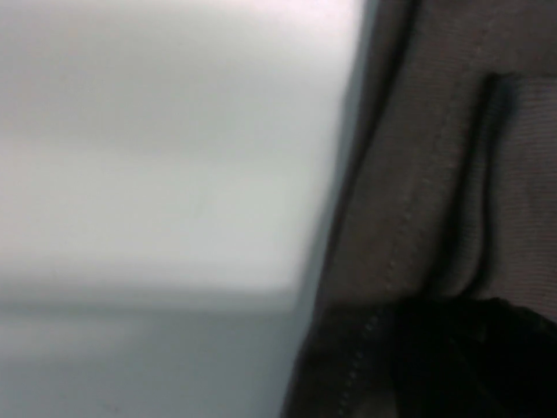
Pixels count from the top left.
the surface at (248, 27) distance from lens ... 9.3 centimetres
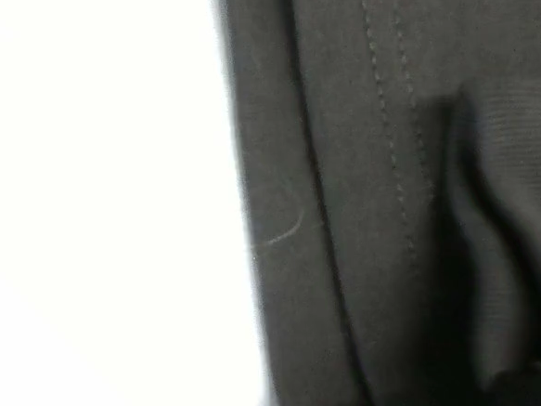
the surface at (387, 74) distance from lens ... 16.2 centimetres
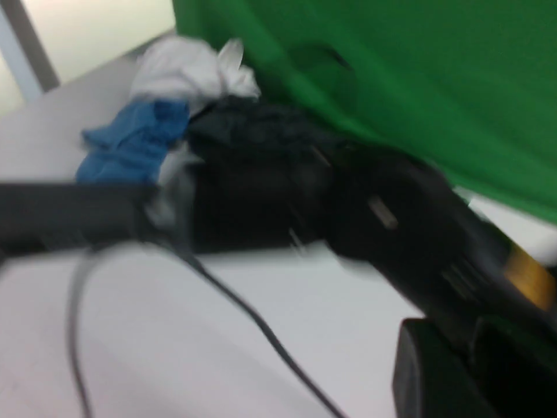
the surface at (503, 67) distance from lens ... 63.7 centimetres
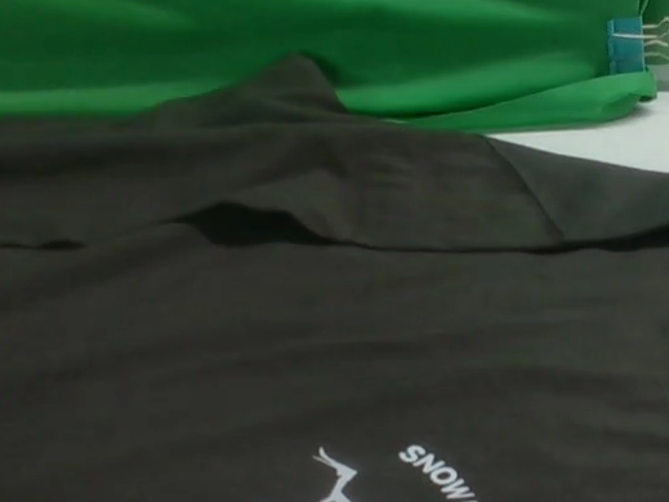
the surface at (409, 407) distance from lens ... 43.1 centimetres
